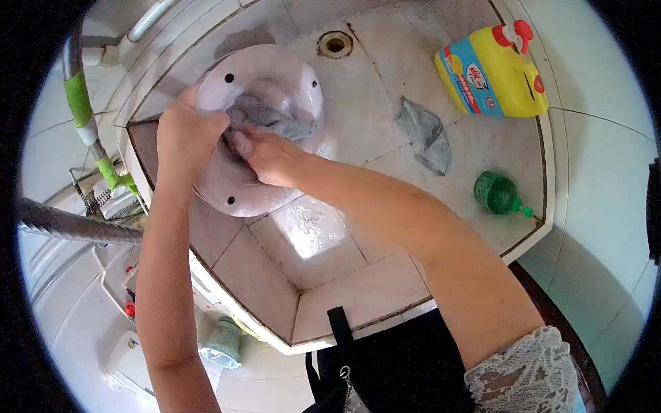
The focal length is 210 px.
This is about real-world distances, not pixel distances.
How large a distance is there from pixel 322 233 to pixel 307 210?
0.061 metres

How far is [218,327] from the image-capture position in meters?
1.093

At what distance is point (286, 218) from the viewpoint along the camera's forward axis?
1.470ft

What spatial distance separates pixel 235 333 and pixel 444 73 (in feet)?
5.195

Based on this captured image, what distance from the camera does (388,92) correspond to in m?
0.356

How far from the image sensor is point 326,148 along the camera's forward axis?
1.321 feet

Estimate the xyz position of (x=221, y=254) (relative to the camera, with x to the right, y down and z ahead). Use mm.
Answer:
(-221, 78, 339)

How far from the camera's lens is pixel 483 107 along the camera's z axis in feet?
0.904

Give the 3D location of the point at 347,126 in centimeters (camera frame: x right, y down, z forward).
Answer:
(1.2, -16.6, 38.5)

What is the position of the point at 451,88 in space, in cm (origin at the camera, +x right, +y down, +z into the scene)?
(21.8, -24.7, 32.5)

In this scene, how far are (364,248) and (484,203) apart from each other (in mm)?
301

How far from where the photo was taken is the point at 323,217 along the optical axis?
0.446 metres

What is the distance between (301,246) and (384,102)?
35.7 cm

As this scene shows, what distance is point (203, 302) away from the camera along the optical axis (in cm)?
116.8

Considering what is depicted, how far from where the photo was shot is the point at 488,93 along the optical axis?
24.1cm

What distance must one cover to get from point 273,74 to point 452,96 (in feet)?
1.124

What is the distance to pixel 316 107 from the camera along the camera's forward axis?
316 millimetres
